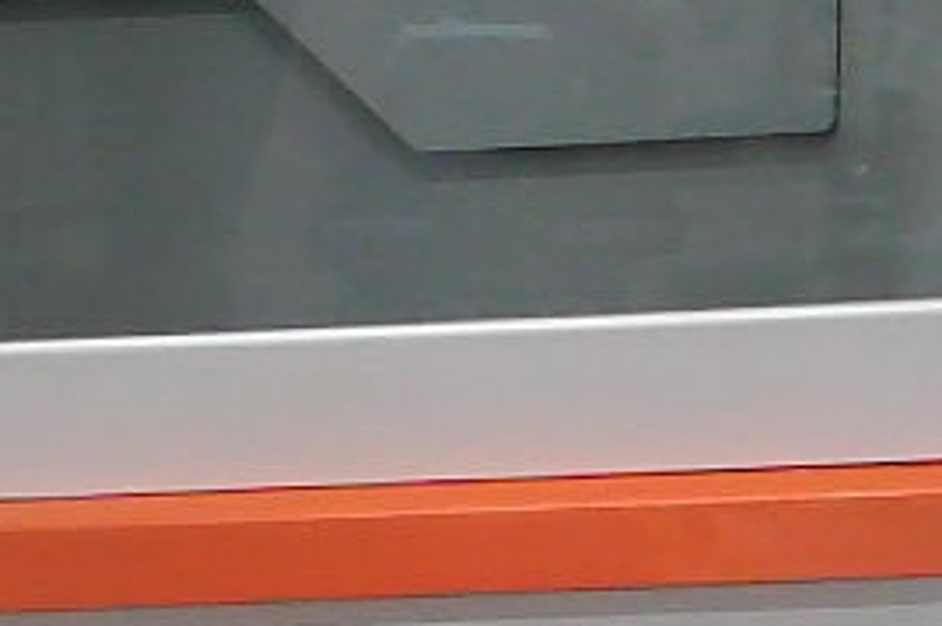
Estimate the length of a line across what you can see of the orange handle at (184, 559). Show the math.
Actual size ~ 2.8 cm
Opposite edges: (182, 493), (187, 605)
Size in the image = sqrt((187 - 182)**2 + (605 - 493)**2) = 112 px
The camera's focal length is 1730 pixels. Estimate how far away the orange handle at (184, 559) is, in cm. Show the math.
Distance from the camera = focal length * actual size / size in the image = 1730 * 2.8 / 112 = 43.2 cm
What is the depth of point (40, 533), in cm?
40.6
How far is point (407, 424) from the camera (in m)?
0.42
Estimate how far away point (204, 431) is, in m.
0.42
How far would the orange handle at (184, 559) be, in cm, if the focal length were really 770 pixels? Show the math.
Distance from the camera = focal length * actual size / size in the image = 770 * 2.8 / 112 = 19.2 cm
